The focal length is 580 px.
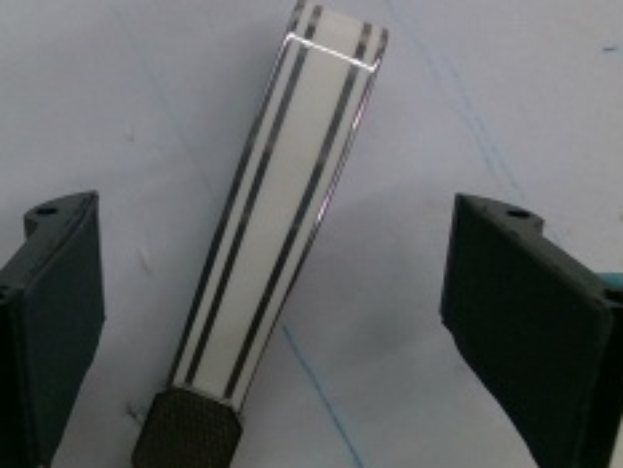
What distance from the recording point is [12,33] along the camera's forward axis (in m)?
0.111

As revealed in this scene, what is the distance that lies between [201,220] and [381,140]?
1.59 inches

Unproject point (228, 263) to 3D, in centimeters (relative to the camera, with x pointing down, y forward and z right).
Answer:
(0.5, 10.3, -1.5)

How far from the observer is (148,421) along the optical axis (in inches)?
3.97

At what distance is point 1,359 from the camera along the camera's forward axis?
0.062 meters

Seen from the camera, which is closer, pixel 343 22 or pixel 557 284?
pixel 557 284

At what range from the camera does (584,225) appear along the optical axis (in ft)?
0.420

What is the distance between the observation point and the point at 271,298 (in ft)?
0.345

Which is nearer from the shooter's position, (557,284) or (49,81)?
(557,284)

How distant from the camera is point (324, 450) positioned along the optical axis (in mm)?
114

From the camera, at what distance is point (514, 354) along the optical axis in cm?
8.4

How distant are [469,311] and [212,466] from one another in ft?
0.166

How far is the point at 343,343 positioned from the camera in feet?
0.382

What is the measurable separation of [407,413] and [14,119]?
9.7 cm

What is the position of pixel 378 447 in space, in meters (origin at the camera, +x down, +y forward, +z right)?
(0.041, 0.115, 0.012)

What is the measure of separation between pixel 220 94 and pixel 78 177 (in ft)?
0.110

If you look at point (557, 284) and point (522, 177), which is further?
point (522, 177)

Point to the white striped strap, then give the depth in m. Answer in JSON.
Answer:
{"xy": [276, 207], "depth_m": 0.104}
